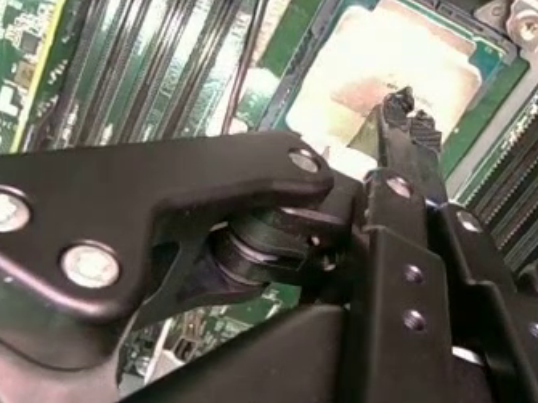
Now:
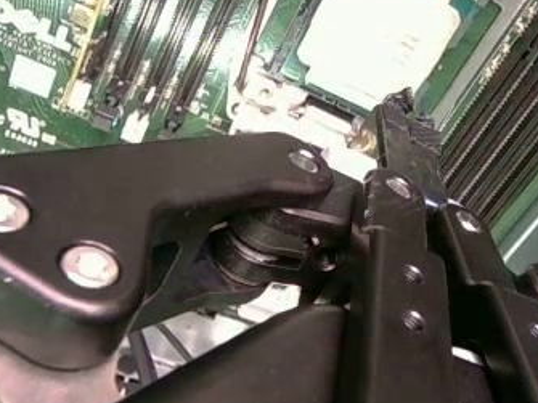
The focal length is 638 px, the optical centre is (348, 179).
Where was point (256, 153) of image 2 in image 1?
on the gripper
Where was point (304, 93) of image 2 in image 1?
hidden
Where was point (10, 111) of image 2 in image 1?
out of view
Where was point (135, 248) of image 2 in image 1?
on the gripper
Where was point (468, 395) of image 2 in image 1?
on the gripper
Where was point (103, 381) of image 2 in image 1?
on the gripper
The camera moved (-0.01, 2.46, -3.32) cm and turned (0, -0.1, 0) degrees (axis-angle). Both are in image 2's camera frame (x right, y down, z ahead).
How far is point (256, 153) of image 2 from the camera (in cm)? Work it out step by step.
Match in image 1: it moves with the camera, so can't triangulate
Depth by eye: about 10.8 cm
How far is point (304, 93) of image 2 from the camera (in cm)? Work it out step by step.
Match in image 1: hidden, so can't triangulate
Depth by eye: about 21.7 cm
